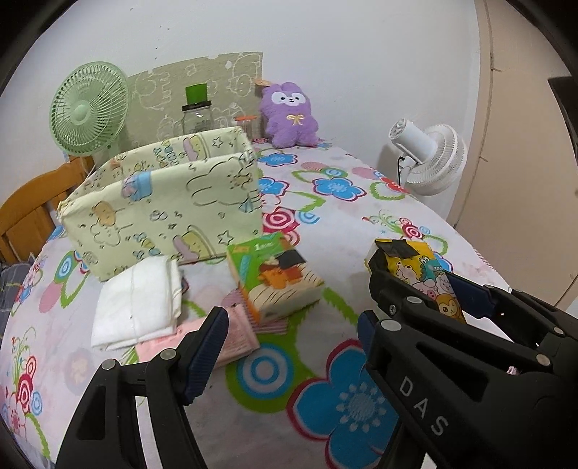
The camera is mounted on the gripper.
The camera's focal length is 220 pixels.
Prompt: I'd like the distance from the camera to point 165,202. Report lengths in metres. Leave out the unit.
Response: 0.150

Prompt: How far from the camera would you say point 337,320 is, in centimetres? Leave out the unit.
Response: 15.6

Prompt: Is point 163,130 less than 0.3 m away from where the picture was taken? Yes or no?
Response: no

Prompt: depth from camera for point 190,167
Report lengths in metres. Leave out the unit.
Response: 0.140

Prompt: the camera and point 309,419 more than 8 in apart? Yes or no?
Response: no

